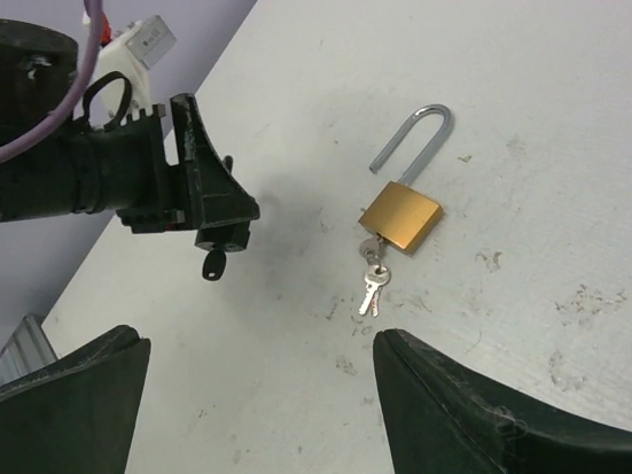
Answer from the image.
Is the brass padlock at a distance of less than 10 cm from the tips of the gripper fingers?
(A) No (B) Yes
=> A
